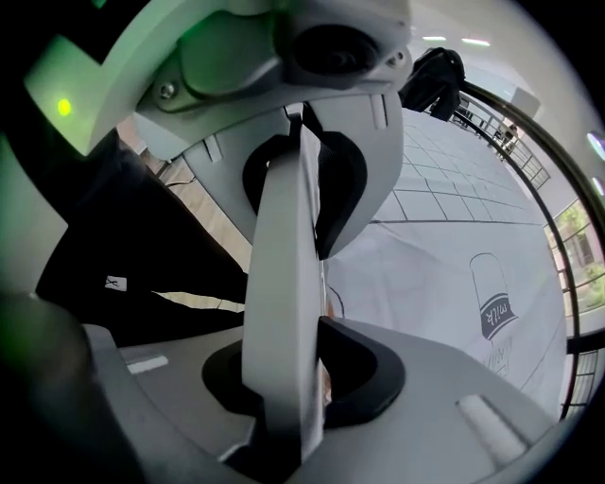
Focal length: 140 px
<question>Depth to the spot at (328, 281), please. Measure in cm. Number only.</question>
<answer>12.5</answer>
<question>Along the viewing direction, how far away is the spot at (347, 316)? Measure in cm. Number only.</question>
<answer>10.9</answer>
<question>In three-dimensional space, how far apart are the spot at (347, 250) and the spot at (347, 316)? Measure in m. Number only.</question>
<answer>0.061</answer>
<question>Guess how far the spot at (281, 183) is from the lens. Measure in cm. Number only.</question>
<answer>6.2</answer>
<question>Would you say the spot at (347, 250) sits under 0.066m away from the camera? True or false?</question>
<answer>False.</answer>
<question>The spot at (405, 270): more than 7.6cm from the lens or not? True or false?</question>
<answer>True.</answer>
